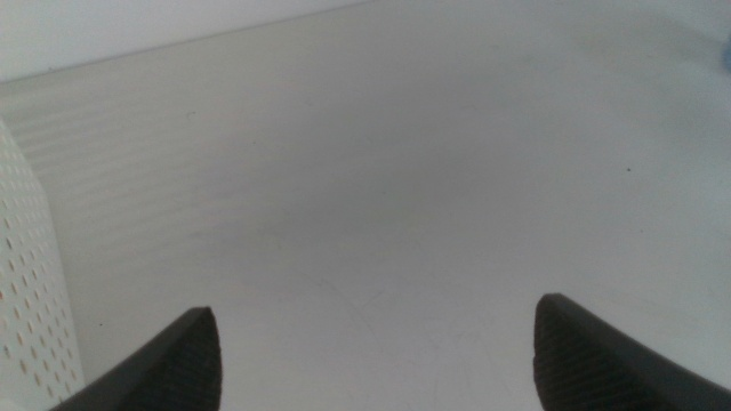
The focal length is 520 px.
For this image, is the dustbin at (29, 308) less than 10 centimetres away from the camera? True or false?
False
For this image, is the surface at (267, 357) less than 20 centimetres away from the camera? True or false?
False
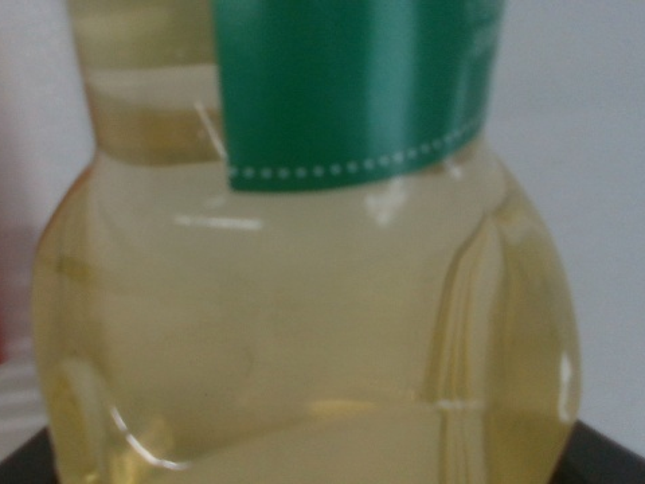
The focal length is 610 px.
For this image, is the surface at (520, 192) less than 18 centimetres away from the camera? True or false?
False
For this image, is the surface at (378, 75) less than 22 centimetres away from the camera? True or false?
False
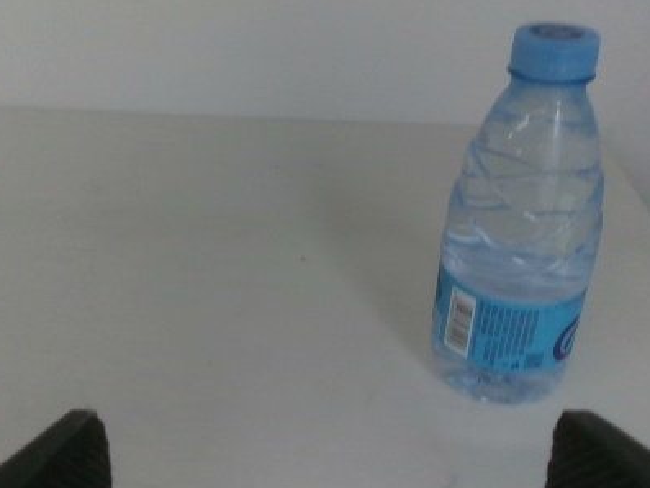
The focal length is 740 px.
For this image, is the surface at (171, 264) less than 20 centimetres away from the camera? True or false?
False
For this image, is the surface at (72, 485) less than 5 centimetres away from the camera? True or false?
False
